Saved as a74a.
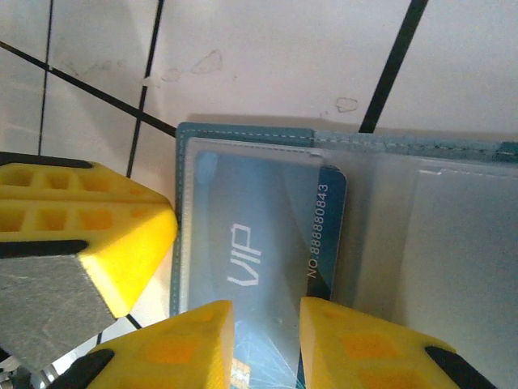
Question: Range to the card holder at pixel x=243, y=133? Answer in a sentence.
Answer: That's 10.8 cm.

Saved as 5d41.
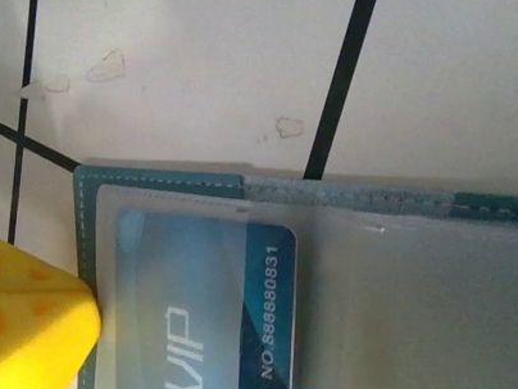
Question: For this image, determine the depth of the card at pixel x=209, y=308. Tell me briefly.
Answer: 11.1 cm.

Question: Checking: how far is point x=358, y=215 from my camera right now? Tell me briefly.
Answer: Around 9.8 cm.

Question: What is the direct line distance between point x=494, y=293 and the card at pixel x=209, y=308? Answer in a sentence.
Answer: My estimate is 5.8 cm.

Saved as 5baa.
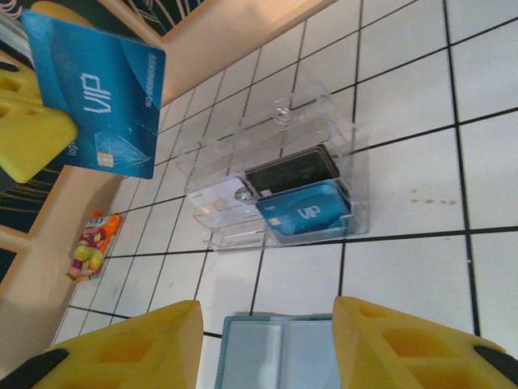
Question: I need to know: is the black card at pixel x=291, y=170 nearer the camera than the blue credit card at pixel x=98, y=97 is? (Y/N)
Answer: N

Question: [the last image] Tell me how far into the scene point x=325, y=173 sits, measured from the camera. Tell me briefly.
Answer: About 27.8 cm.

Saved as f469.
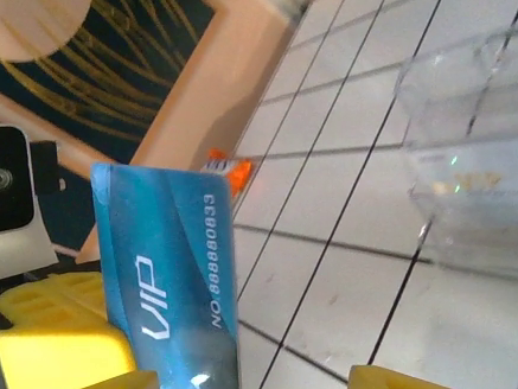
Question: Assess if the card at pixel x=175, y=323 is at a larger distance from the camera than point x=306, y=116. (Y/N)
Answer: N

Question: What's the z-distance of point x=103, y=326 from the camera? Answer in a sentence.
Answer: It's roughly 12.3 cm from the lens.

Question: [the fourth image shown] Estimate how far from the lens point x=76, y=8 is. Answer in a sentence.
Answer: That's 68.2 cm.

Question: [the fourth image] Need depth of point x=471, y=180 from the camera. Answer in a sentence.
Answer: It's roughly 26.9 cm from the lens.

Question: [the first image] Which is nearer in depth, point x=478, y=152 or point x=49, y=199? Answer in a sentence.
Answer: The closer one is point x=478, y=152.

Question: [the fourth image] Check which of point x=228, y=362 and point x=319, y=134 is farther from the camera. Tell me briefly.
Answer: Probably point x=319, y=134.

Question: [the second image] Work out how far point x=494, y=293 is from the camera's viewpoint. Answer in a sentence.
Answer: I'd estimate 8.5 cm.

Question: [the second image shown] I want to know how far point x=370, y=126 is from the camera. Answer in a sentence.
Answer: It's roughly 9.6 cm from the lens.

